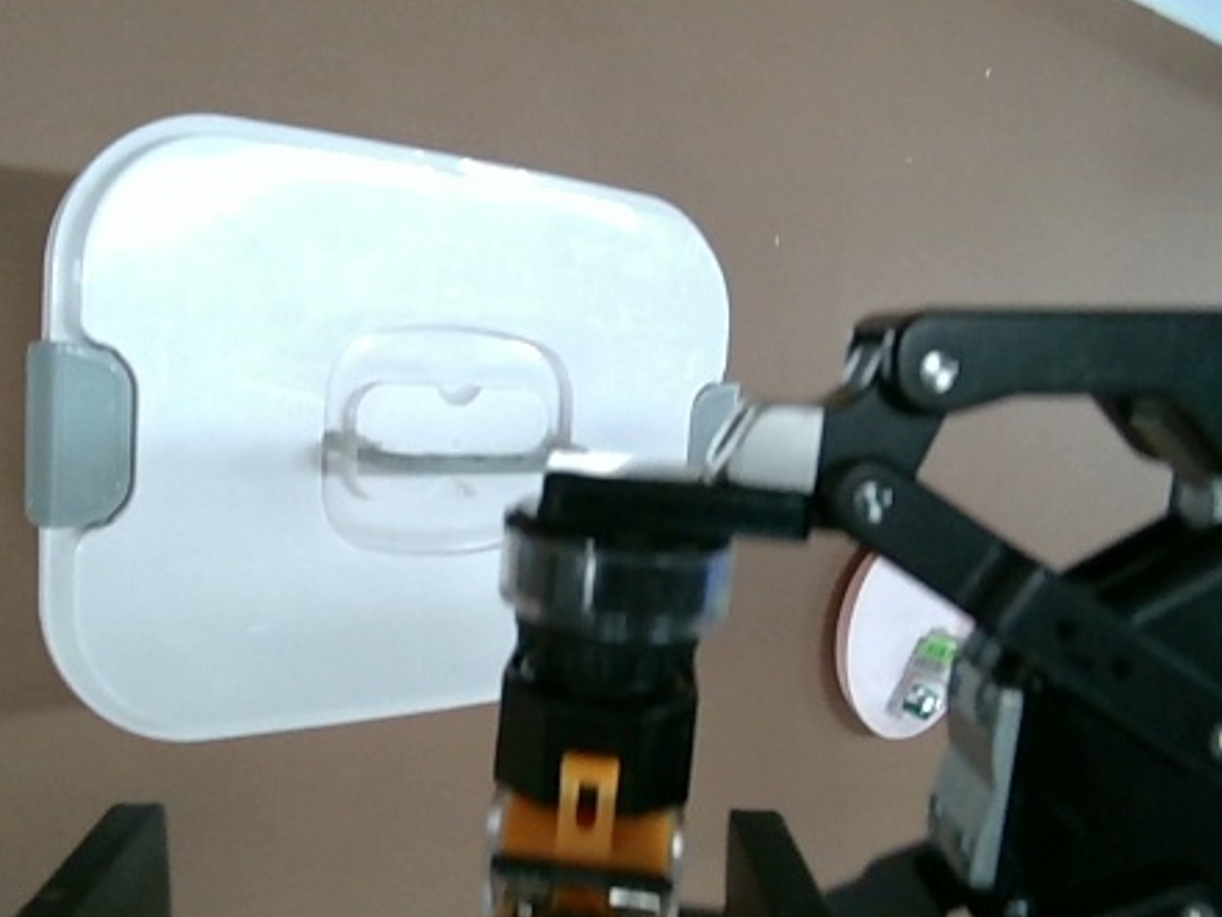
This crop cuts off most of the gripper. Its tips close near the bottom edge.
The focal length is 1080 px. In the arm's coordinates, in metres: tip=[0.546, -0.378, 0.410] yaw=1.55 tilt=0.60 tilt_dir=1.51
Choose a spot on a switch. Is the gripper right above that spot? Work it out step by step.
Switch: pixel (588, 807)
Going straight down, the gripper lands at: (445, 877)
Offset right in the picture ≈ 0.011 m
Offset up in the picture ≈ 0.016 m
Picture right, in the arm's axes = (cos(yaw), sin(yaw)) = (cos(1.55), sin(1.55)) = (0.021, 1.000)
Picture up, in the arm's axes = (-sin(yaw), cos(yaw)) = (-1.000, 0.021)
Move = offset right × picture right + offset up × picture up = 0.011 × (0.021, 1.000) + 0.016 × (-1.000, 0.021) = (-0.016, 0.011) m
Target = tip + move = (0.546, -0.378) + (-0.016, 0.011) = (0.530, -0.367) m
Distance to move = √((-0.016)² + 0.011²) = 0.019 m
Lined up (within 0.02 m)? 0.019 < 0.02, so yes
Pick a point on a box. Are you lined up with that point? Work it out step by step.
Box: pixel (228, 519)
Going straight down, the gripper lands at: (445, 877)
Offset right in the picture ≈ 0.061 m, after correcting for the viewing angle (in raw pixels, the point is left of the landing spot)
Offset up in the picture ≈ 0.019 m
Picture right, in the arm's axes = (cos(yaw), sin(yaw)) = (cos(1.55), sin(1.55)) = (0.021, 1.000)
Picture up, in the arm's axes = (-sin(yaw), cos(yaw)) = (-1.000, 0.021)
Move = offset right × picture right + offset up × picture up = 0.061 × (0.021, 1.000) + 0.019 × (-1.000, 0.021) = (-0.018, 0.061) m
Target = tip + move = (0.546, -0.378) + (-0.018, 0.061) = (0.528, -0.317) m
Distance to move = √((-0.018)² + 0.061²) = 0.064 m
Lined up (within 0.02 m)? 0.064 ≥ 0.02, so no
